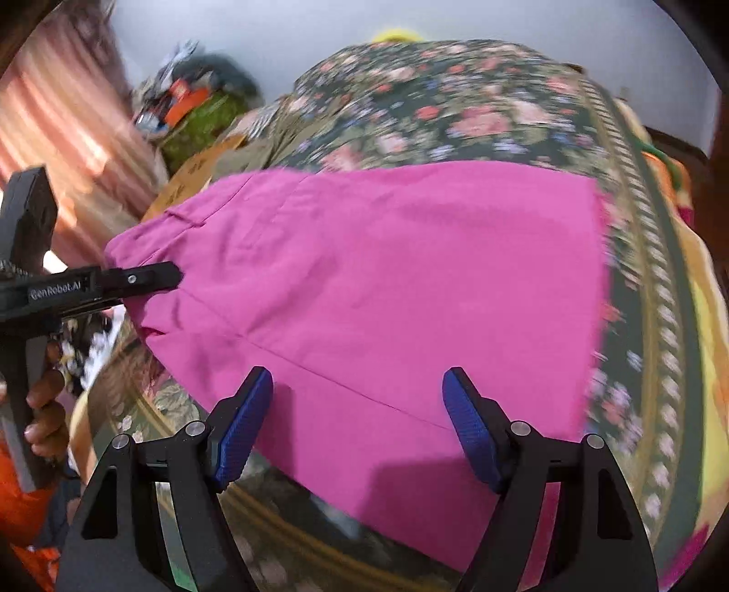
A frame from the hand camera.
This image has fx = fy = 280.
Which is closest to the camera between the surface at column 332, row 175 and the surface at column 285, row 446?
the surface at column 285, row 446
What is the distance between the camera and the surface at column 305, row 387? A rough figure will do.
about 128 mm
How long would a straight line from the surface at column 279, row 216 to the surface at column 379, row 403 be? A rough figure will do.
about 154 mm
